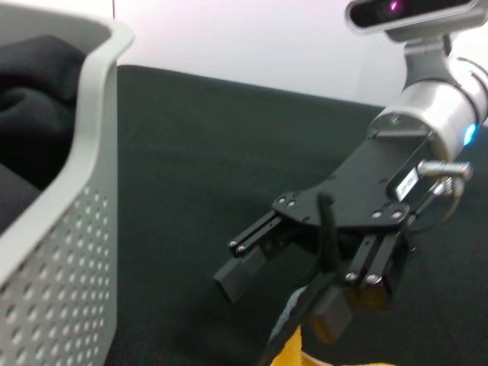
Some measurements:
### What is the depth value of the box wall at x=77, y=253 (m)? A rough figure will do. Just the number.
0.18

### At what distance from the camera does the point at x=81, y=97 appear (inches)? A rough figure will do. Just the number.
7

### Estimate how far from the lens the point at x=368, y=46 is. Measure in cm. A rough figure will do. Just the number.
67

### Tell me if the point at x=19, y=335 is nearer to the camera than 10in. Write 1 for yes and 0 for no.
1

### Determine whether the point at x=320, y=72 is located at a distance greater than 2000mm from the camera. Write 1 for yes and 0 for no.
0

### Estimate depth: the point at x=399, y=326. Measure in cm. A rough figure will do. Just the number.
34

